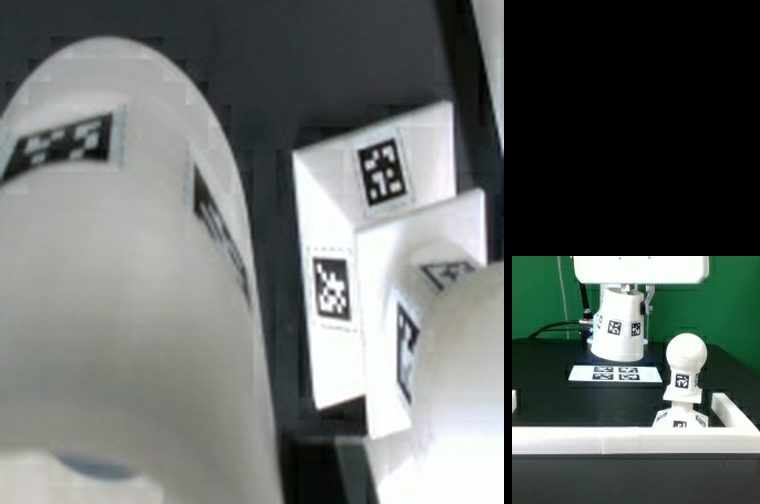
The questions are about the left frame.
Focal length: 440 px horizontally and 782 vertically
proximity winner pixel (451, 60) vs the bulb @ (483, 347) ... the bulb @ (483, 347)
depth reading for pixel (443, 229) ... 19.9 cm
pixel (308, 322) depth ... 25.9 cm
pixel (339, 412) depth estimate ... 27.2 cm
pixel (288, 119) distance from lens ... 24.7 cm
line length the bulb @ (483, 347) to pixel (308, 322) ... 12.8 cm
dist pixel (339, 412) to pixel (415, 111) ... 10.8 cm
